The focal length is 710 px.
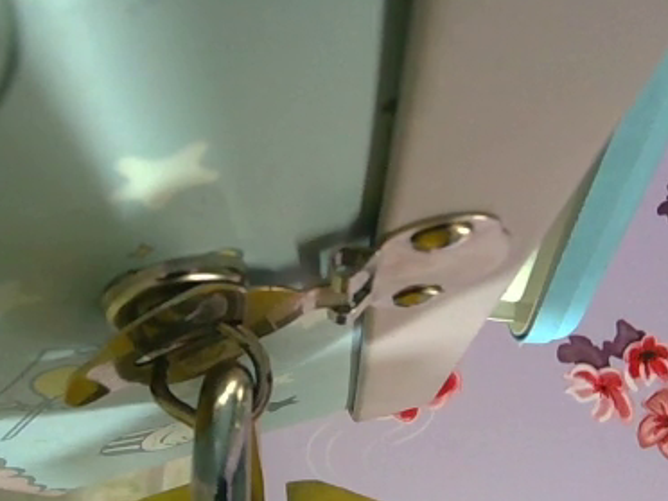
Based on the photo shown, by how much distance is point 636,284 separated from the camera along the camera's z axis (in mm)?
653

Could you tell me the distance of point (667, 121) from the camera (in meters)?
0.195

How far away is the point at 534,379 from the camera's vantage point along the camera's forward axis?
630 millimetres

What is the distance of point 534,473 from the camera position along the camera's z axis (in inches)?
24.00

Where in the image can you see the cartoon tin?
(33, 88)

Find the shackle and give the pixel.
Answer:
(225, 449)

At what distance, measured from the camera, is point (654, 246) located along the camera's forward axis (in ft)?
2.173

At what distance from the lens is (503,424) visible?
2.033 feet

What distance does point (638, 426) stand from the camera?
24.44 inches
